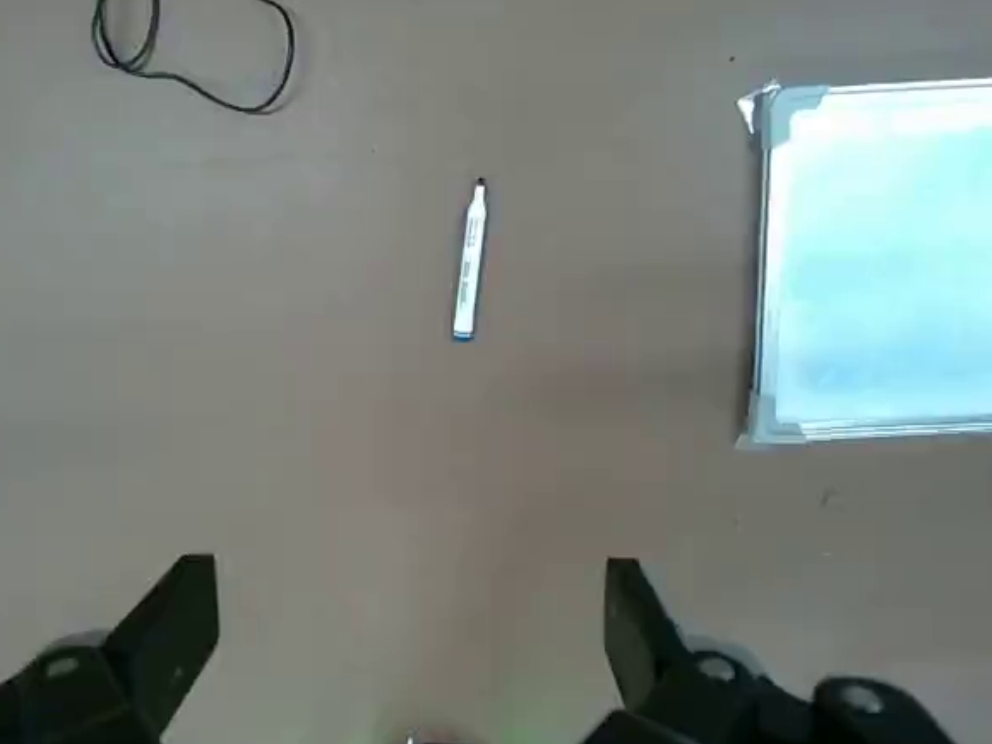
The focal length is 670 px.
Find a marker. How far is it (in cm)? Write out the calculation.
Pixel: (475, 215)
Endpoints: (462, 340), (480, 178)
Size in pixels = sqrt((480 - 462)^2 + (340 - 178)^2) = 163 px
Real size ≈ 13.7 cm
Distance = focal length * real size / size in pixels = 670 * 13.7 / 163 = 56.3 cm
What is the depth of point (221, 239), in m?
0.571
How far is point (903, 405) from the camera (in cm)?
58.0
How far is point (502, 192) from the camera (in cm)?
55.9
